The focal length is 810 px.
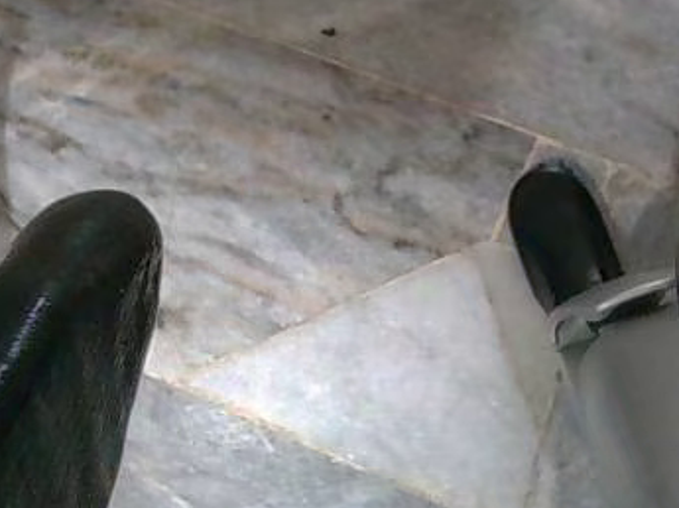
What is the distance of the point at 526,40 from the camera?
1.912ft

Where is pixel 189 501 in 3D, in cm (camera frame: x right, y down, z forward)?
(-12.5, 20.7, 68.7)

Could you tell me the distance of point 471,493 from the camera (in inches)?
24.92

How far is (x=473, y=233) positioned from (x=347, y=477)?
0.730 ft

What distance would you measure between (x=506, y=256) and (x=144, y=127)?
0.31 meters

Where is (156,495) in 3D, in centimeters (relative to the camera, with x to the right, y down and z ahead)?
(-15.5, 20.4, 69.3)

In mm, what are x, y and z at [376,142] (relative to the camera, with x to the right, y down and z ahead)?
(29, -86, 609)

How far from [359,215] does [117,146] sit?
208 mm

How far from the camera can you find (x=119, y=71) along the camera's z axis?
0.64 meters

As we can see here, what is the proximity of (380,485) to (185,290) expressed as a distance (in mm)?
222

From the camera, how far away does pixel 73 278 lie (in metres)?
0.08

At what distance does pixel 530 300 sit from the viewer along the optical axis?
1.982 feet

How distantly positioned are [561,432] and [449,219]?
184 millimetres

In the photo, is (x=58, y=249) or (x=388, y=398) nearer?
(x=58, y=249)

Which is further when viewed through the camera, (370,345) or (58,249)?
(370,345)

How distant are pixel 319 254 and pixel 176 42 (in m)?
0.20

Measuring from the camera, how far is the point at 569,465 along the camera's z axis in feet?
2.01

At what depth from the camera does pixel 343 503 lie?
0.66 meters

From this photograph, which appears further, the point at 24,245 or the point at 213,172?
the point at 213,172

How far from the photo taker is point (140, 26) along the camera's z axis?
24.85 inches

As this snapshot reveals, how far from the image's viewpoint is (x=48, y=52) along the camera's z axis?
2.132 feet
